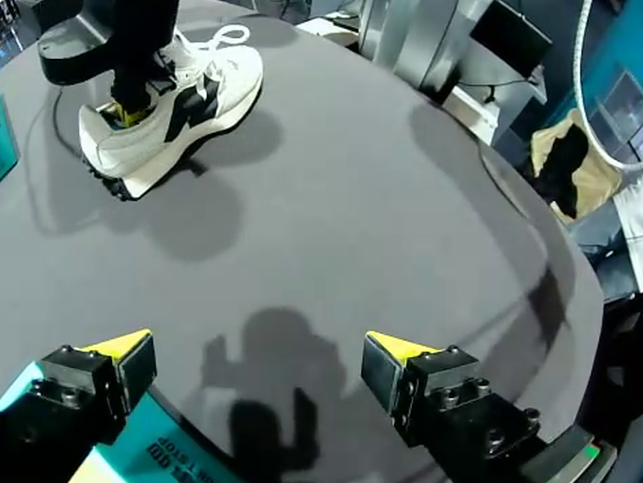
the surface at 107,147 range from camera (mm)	220
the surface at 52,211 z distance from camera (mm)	257
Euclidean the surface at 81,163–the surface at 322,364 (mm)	407
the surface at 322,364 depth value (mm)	269
